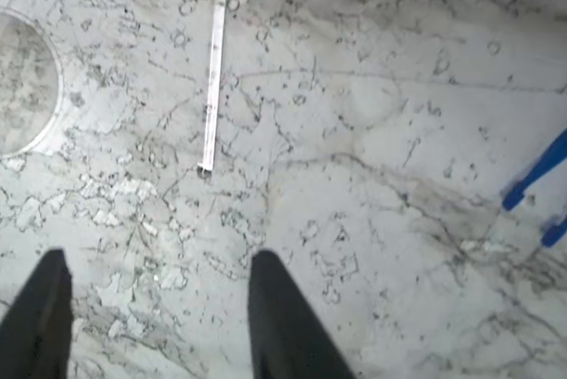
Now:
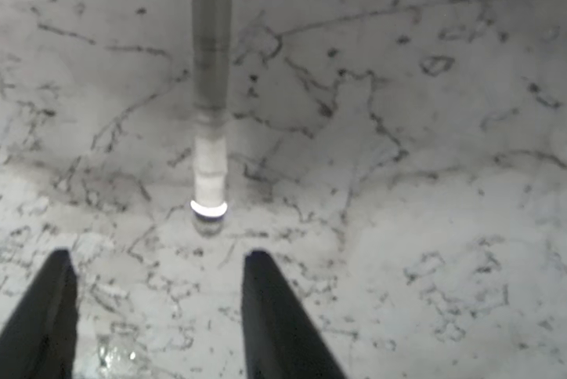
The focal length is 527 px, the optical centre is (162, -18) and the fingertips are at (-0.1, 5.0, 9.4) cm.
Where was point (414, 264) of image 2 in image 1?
[304, 228]
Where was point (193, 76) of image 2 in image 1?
[203, 93]
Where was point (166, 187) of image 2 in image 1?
[186, 155]
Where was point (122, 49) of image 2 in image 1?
[177, 76]
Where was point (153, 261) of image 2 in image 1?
[174, 207]
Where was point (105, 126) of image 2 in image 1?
[164, 114]
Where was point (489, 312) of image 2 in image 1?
[349, 278]
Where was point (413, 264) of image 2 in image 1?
[304, 228]
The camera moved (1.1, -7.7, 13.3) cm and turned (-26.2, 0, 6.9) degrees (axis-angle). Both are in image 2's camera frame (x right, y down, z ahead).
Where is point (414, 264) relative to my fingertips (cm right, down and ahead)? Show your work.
In image 1: (304, 228)
Lens distortion: small
Without the rotation = (304, 228) rotated by (26.2, 0, -6.9) degrees = (304, -45)
Shift in y = -45 - 264 = -309 px
Pixels from centre = -45 - (-18) = -27 px
Depth = (focal length * move down - pixels from centre * move ahead) / shift = (527 * (-7.7) - (-27) * 13.3) / (-309) = (-4057.9 - (-359.1)) / (-309) = -3698.8 / (-309) = 12.0 cm
Right of the camera: about 5.8 cm
Down from the camera: about 6.0 cm
From the fingertips = (right, down, depth) - fingertips = (5.8, 6.0, 12.0) - (-0.1, 5.0, 9.4) = (5.9, 1.0, 2.6) cm
Between the fingers? no
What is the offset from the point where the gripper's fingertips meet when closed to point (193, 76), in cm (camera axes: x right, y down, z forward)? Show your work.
In image 1: (203, 93)
Lens distortion: small
Without the rotation = (203, 93) rotated by (26.2, 0, -6.9) degrees = (202, -158)
Shift in y = -158 - 76 = -234 px
Pixels from centre = -158 - (-18) = -140 px
Depth = (focal length * move down - pixels from centre * move ahead) / shift = (527 * (-7.7) - (-140) * 13.3) / (-234) = (-4057.9 - (-1862)) / (-234) = -2195.9 / (-234) = 9.4 cm
Right of the camera = (x - centre x) * depth / focal length = (193 - 162) * 9.4 / 527 = 0.6 cm
Down from the camera = (y - centre y) * depth / focal length = (76 - (-18)) * 9.4 / 527 = 1.7 cm
From the fingertips = (right, down, depth) - fingertips = (0.6, 1.7, 9.4) - (-0.1, 5.0, 9.4) = (0.7, -3.3, 0.0) cm
Between the fingers? no
